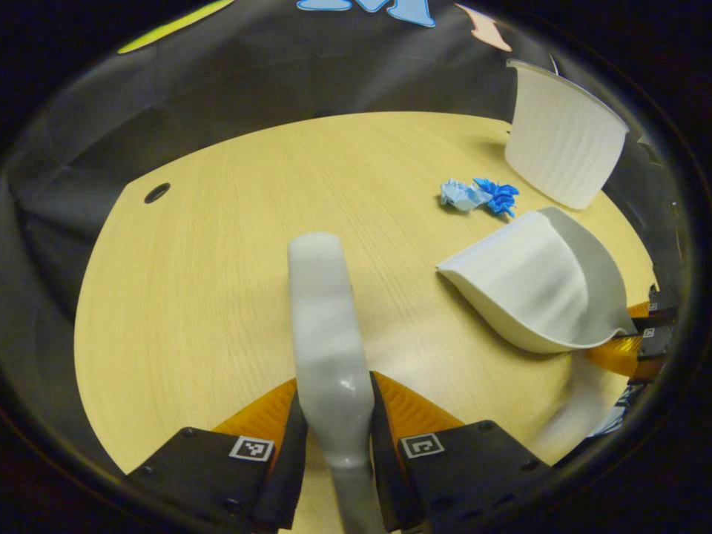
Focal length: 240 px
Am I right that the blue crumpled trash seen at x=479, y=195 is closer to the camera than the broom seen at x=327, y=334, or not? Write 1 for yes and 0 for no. 0
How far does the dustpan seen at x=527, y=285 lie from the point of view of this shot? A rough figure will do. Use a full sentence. The z-distance from the camera to the dustpan seen at x=527, y=285 is 19 centimetres.
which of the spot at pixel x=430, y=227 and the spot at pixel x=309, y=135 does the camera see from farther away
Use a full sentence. Of the spot at pixel x=430, y=227 and the spot at pixel x=309, y=135, the one farther from the camera is the spot at pixel x=309, y=135.
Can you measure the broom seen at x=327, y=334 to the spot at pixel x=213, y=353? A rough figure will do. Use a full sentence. The distance separating the broom seen at x=327, y=334 and the spot at pixel x=213, y=353 is roughly 11 centimetres.
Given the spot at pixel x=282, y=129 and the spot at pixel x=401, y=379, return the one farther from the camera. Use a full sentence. Ranking the spot at pixel x=282, y=129 and the spot at pixel x=401, y=379 by depth, the farther comes out as the spot at pixel x=282, y=129.
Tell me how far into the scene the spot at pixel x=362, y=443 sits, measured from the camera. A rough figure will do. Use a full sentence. Seen from the camera, the spot at pixel x=362, y=443 lies at a depth of 9 centimetres.
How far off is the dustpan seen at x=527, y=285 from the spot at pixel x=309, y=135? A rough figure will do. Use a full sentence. The distance separating the spot at pixel x=309, y=135 and the dustpan seen at x=527, y=285 is roughly 41 centimetres.
